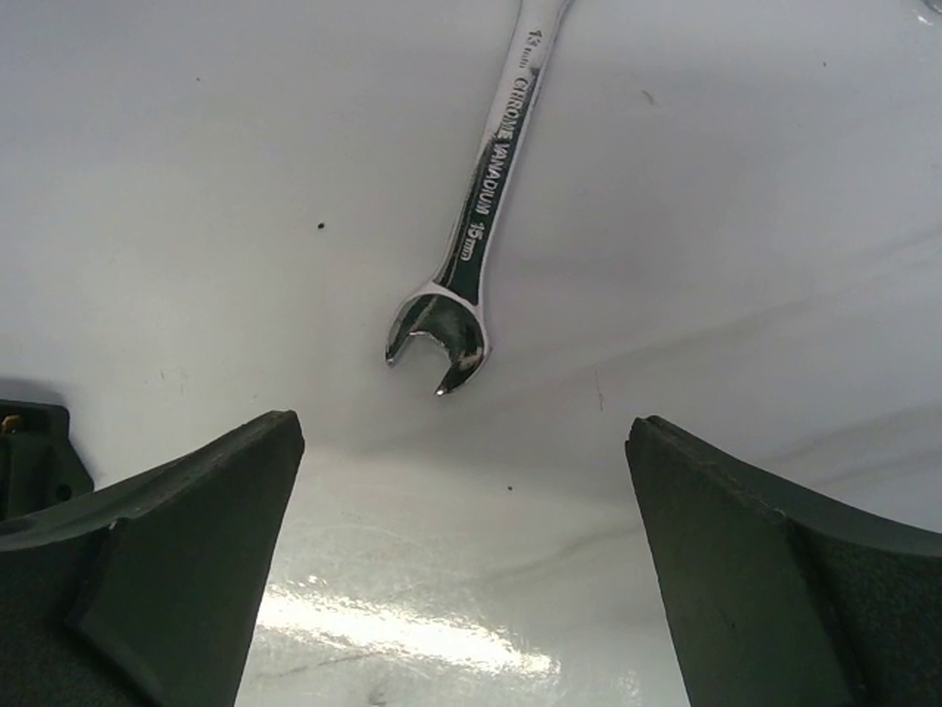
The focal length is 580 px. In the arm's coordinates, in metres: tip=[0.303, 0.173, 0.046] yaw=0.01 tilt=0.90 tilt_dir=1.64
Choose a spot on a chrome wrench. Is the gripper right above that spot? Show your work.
Chrome wrench: pixel (443, 312)
Spot straight below the gripper: (466, 416)
Offset right in the image ≈ -0.006 m
Offset up in the image ≈ 0.033 m
Image right, in the arm's axes = (cos(yaw), sin(yaw)) = (cos(0.01), sin(0.01)) = (1.000, 0.010)
Image up, in the arm's axes = (-sin(yaw), cos(yaw)) = (-0.010, 1.000)
Move = offset right * image right + offset up * image up = -0.006 * (1.000, 0.010) + 0.033 * (-0.010, 1.000) = (-0.006, 0.033) m
Target = tip + move = (0.303, 0.173) + (-0.006, 0.033) = (0.297, 0.206) m
Length of the move = sqrt((-0.006)^2 + 0.033^2) = 0.034 m
Lined up (within 0.02 m)? 0.034 >= 0.02, so no
